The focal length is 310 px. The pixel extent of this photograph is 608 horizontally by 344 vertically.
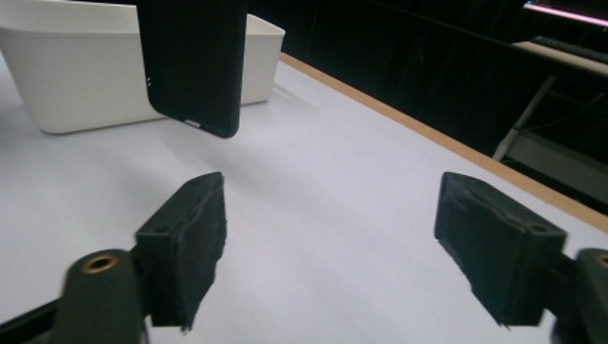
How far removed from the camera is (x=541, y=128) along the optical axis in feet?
5.133

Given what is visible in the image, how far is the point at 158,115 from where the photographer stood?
0.340m

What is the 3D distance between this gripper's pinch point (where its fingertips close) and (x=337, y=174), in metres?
0.221

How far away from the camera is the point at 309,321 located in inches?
7.63

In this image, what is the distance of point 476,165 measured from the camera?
0.416m

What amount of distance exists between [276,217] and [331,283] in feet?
0.237

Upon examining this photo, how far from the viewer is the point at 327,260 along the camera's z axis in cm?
23.6

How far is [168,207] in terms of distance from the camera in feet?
0.243

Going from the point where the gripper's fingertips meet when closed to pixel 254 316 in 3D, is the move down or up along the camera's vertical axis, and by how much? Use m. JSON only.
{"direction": "down", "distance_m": 0.082}

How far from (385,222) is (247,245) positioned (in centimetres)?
12.8

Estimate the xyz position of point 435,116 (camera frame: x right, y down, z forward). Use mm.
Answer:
(854, -356, 2015)

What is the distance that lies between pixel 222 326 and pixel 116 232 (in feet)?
0.335

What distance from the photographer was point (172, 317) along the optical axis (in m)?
0.067

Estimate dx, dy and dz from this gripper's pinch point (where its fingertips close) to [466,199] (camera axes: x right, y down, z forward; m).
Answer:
(0.036, 0.001, -0.027)

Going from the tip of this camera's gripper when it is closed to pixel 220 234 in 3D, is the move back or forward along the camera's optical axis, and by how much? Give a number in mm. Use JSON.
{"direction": "back", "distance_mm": 23}

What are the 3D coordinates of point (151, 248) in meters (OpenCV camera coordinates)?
(-0.031, 0.016, 0.063)

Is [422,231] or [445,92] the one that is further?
[445,92]

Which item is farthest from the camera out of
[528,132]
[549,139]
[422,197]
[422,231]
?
[549,139]

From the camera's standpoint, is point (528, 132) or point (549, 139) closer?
point (528, 132)

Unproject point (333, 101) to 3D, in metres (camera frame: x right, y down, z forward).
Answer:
(0.048, -0.112, 0.496)

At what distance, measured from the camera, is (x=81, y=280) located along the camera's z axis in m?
0.056

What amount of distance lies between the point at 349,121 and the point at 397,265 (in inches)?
9.83

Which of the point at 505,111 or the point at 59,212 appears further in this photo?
the point at 505,111

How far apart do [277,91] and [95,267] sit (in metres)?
0.447

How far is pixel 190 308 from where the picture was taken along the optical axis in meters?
0.068

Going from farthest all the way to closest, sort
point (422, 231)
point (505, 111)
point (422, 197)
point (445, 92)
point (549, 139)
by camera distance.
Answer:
point (445, 92)
point (505, 111)
point (549, 139)
point (422, 197)
point (422, 231)

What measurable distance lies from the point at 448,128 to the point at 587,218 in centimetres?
173.1
